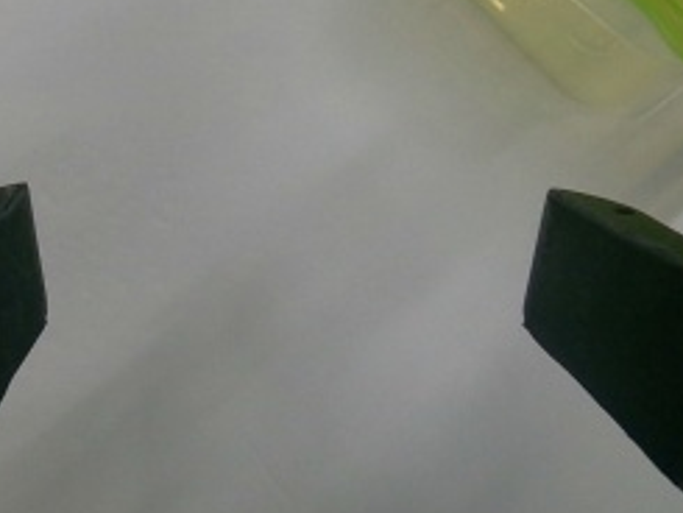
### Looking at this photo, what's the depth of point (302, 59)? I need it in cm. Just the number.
17.5

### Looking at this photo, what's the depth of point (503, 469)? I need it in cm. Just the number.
15.3

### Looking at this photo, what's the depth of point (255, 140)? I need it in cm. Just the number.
16.6

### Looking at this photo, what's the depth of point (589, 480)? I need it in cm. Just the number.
15.5

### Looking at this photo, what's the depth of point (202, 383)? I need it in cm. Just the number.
14.7

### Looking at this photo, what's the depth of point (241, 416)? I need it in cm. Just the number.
14.6

